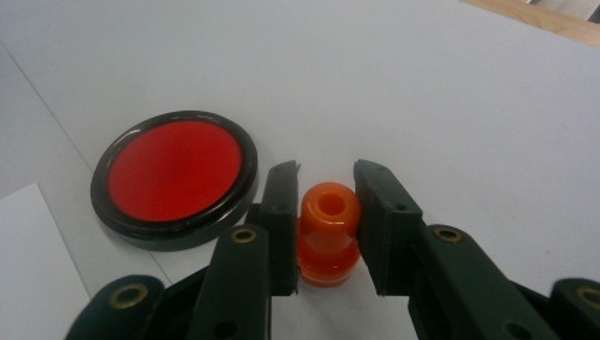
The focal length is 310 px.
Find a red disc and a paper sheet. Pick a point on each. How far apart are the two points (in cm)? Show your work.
Red disc: at (176, 167), depth ≈ 12.9 cm
Paper sheet: at (44, 299), depth ≈ 10.7 cm
Offset in the image plane ≈ 6.0 cm
Depth offset = 12.9 - 10.7 = 2.2 cm
Total distance = sqrt(offset in the image plane^2 + depth offset^2) = sqrt(6.0^2 + 2.2^2) = 6.4 cm
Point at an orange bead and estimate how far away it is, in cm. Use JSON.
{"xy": [330, 216], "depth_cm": 8.9}
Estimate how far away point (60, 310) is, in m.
0.105
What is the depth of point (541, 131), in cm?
16.2
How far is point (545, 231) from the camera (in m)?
0.125
